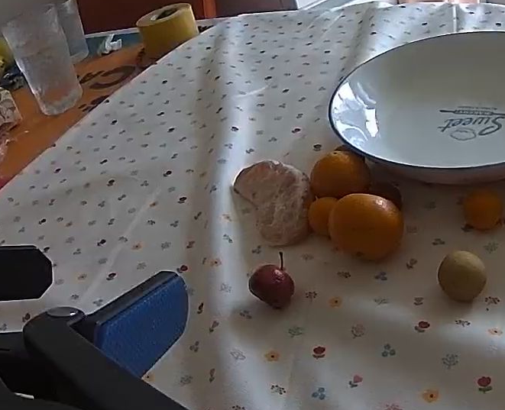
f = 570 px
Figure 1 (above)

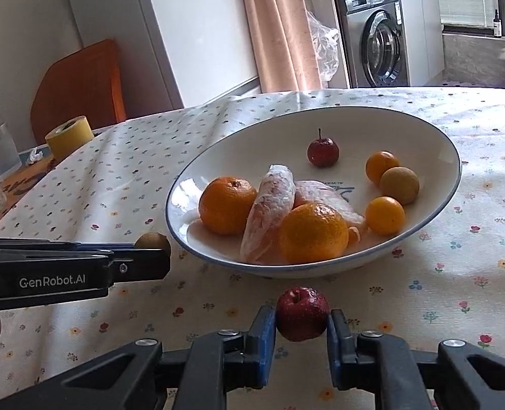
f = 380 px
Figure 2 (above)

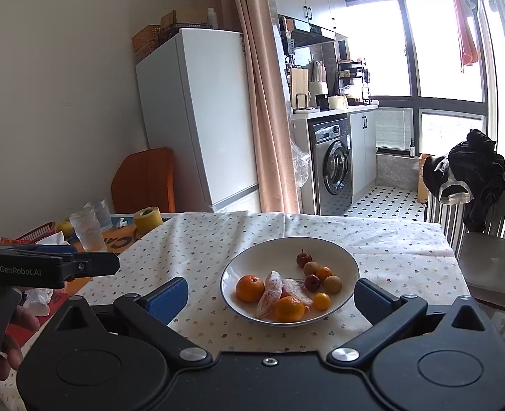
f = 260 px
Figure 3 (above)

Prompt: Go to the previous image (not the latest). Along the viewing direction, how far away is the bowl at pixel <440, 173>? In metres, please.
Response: Depth: 0.231 meters.

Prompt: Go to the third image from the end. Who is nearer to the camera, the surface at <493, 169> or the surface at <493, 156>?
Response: It looks like the surface at <493, 169> is nearer.

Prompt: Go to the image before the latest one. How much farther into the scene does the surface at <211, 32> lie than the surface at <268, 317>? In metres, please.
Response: Roughly 0.990 meters farther from the camera.

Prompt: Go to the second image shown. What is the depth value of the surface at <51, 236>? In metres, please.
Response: Maybe 0.370 meters.

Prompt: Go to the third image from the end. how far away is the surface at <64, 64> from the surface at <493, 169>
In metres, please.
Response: Looks like 0.567 meters.

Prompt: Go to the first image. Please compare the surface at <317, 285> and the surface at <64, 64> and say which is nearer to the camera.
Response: It's the surface at <317, 285>.

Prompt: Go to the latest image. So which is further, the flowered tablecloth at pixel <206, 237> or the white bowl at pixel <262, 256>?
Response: The flowered tablecloth sits farther back.

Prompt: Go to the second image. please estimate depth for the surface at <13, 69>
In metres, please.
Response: Its depth is about 1.145 meters.

